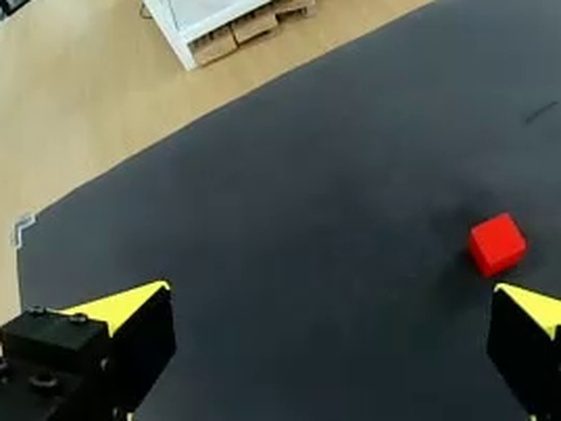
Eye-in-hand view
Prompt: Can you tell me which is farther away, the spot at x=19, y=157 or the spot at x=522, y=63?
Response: spot at x=19, y=157

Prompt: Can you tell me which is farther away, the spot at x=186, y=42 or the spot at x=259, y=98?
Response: spot at x=186, y=42

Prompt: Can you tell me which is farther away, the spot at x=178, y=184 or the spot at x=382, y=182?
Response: spot at x=178, y=184

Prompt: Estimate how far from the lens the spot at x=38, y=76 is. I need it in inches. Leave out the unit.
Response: 74.2

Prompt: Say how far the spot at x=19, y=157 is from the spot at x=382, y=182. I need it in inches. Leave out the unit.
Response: 69.8

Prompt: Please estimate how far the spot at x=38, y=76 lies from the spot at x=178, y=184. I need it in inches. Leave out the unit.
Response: 76.7

